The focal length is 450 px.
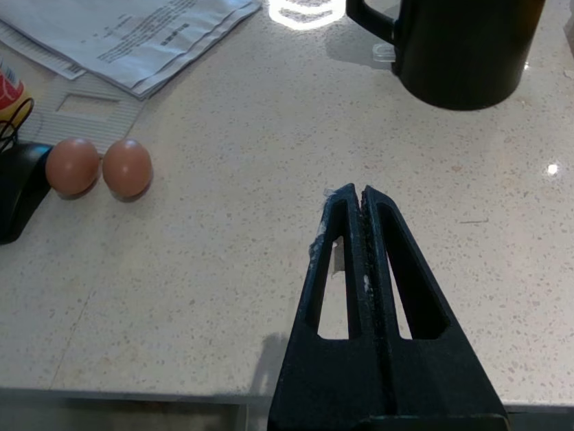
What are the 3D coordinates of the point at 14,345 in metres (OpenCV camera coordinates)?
(-0.227, 0.108, 0.377)

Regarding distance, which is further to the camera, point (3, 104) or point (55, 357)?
point (3, 104)

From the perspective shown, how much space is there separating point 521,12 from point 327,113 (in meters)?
0.203

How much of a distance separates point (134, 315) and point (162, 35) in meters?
0.364

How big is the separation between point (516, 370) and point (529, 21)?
0.993 feet

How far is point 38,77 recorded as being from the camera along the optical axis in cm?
55.0

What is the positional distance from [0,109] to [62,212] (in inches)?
5.98

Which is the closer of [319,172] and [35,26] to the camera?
[319,172]

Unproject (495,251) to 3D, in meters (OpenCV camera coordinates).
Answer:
(0.179, 0.030, 0.365)

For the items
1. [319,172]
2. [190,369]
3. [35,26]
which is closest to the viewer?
[190,369]

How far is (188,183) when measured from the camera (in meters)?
0.442

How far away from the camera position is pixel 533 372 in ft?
1.019

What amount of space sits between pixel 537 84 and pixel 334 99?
22.1 centimetres

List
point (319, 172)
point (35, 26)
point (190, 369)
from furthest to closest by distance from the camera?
point (35, 26)
point (319, 172)
point (190, 369)

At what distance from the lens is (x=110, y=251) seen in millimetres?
412

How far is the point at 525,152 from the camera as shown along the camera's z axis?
1.359 feet

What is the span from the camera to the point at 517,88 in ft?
1.504

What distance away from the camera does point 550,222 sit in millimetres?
372

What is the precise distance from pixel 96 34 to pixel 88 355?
0.416m

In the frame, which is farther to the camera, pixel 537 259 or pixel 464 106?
pixel 464 106

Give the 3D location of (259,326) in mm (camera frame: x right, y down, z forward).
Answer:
(-22, 89, 358)

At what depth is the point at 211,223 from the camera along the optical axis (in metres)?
0.414

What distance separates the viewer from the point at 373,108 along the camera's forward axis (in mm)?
468
